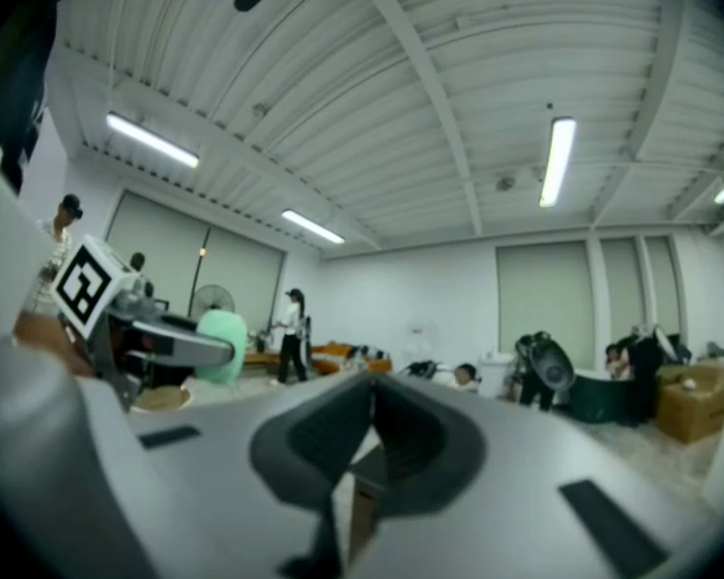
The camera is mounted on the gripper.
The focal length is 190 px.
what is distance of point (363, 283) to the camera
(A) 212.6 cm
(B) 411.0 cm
B
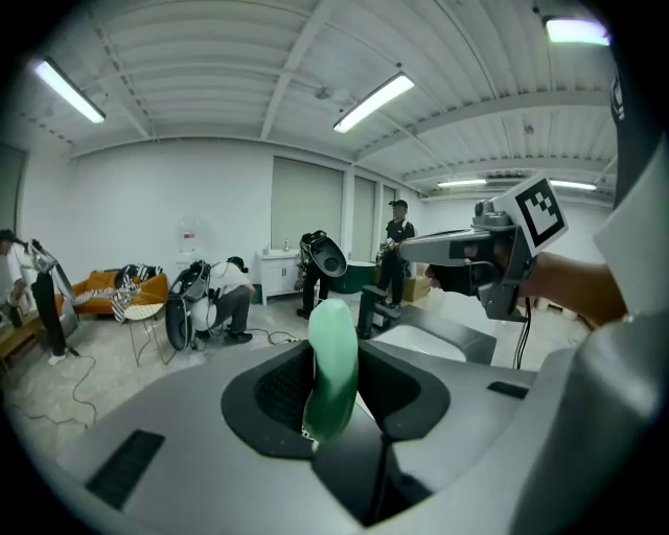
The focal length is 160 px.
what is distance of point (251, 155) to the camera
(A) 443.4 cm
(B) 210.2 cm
B
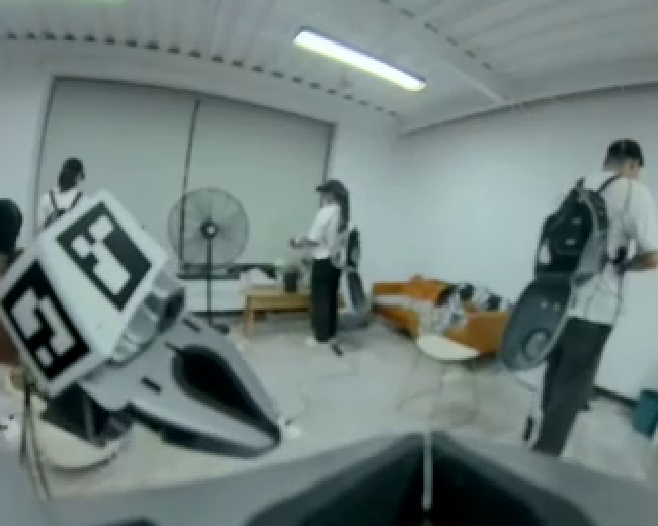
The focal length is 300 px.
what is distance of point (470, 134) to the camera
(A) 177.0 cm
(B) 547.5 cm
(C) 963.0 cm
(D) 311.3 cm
D
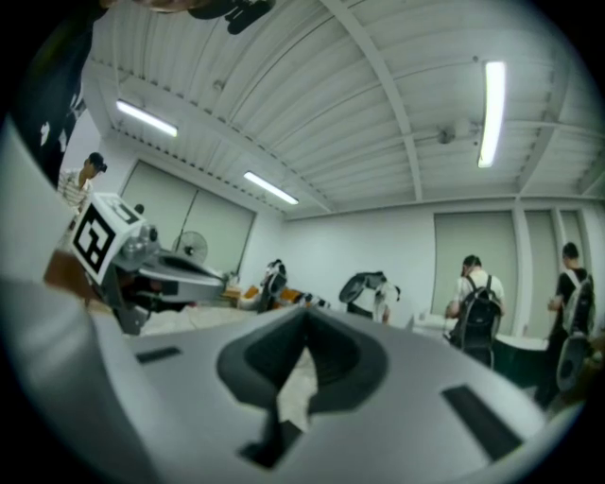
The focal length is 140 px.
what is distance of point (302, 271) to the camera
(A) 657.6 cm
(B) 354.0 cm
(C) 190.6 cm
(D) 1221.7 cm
B
